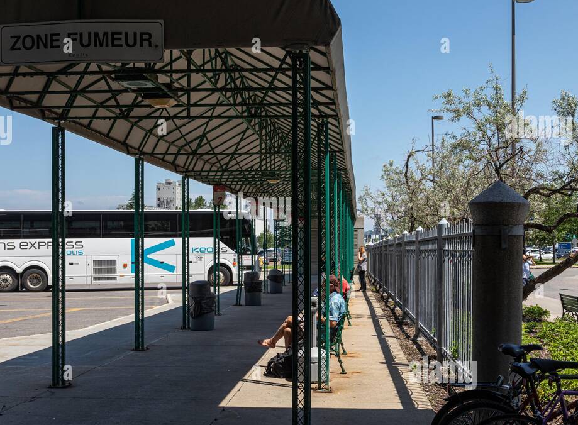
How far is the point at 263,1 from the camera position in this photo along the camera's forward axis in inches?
225

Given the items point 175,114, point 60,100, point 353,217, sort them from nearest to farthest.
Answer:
point 60,100 < point 175,114 < point 353,217

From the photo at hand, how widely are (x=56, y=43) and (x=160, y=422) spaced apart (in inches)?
154

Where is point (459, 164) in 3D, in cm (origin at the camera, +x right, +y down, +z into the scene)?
(460, -129, 1969)

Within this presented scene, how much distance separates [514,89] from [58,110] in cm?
982

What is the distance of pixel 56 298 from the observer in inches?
361

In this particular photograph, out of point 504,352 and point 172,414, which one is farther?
point 172,414

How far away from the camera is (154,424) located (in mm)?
7246

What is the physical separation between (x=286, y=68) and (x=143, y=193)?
7.85 m

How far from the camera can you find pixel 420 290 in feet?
43.5

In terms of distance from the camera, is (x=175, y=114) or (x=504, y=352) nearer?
(x=504, y=352)

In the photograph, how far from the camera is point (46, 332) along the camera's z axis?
15497 mm

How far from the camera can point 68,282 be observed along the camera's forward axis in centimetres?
3199

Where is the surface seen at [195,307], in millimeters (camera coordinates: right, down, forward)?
(-1976, 2009, 15106)

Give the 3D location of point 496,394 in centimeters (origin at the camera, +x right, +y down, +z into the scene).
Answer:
(143, 126, 499)

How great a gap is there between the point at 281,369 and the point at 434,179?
17598 mm

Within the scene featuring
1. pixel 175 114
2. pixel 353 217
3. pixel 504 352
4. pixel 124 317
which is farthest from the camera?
pixel 353 217

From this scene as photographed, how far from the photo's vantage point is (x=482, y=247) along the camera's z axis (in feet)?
20.4

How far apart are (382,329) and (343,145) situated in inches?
202

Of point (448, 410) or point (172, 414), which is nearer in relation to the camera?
point (448, 410)

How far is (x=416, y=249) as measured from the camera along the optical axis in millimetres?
13989

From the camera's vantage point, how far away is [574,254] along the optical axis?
13.8 metres

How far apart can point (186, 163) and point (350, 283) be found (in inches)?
398
